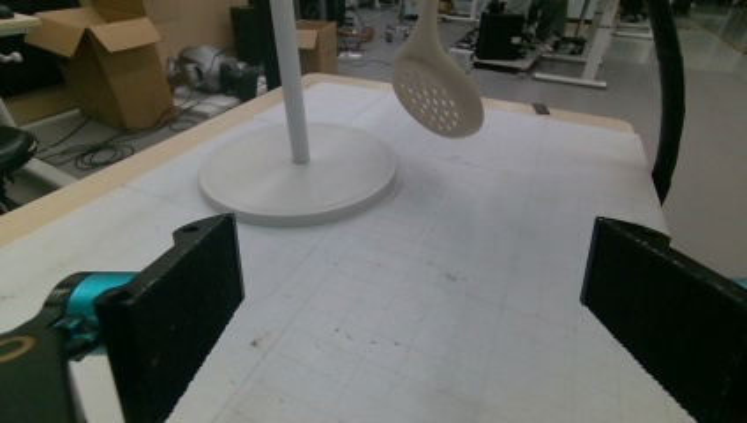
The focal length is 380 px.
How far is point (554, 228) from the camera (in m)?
0.346
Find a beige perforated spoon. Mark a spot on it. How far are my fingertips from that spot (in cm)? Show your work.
Where the fingertips would meet: pixel (406, 237), depth ≈ 11.4 cm
Beige perforated spoon: pixel (434, 89), depth ≈ 32.9 cm
Ahead = object depth - fingertip depth = 32.9 - 11.4 = 21.5 cm
Right of the fingertips ≈ 4.2 cm
Down from the fingertips ≈ -11.3 cm
Straight-line distance = √(ahead² + right² + down²) = √(21.5² + 4.2² + (-11.3)²) = 24.6 cm
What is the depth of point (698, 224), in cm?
151.1
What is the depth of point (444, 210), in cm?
36.5
